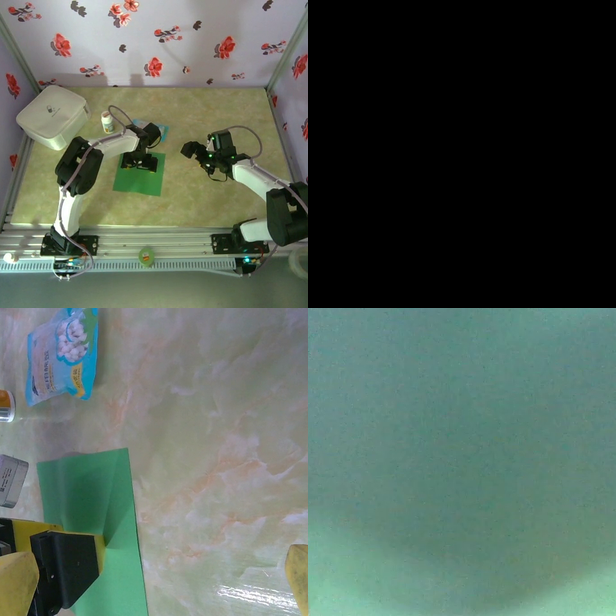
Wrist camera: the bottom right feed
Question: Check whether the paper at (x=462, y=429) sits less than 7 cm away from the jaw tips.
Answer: Yep

